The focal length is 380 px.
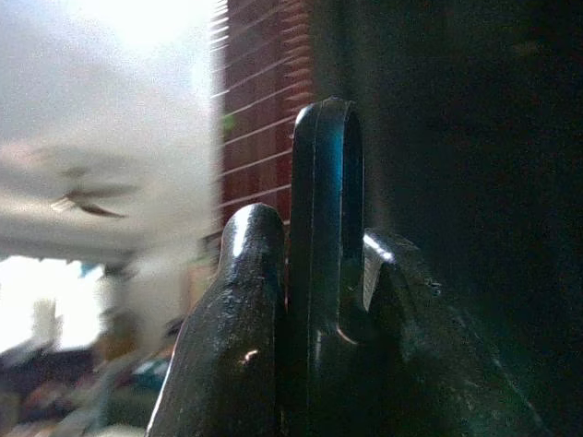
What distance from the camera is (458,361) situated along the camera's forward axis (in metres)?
0.055

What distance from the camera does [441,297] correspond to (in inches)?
2.48

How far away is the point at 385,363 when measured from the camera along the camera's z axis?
0.211 ft

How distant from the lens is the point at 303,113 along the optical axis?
85 millimetres

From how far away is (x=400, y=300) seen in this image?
6.3 cm

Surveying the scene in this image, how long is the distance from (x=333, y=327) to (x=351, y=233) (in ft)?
0.065

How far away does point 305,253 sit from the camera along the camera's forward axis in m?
0.075

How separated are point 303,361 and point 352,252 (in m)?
0.023

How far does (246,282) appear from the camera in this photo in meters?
0.064

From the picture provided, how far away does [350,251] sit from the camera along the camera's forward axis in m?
0.075

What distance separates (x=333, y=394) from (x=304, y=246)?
0.027 meters

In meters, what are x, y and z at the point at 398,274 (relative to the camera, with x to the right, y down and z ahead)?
(0.019, 0.010, 0.068)

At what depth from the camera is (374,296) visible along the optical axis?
72mm

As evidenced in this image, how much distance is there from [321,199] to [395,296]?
0.024 meters

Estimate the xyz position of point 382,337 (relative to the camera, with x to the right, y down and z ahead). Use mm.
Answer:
(16, 21, 66)

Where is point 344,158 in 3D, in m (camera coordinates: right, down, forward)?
(0.011, -0.013, 0.080)

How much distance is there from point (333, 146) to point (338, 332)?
3.8cm
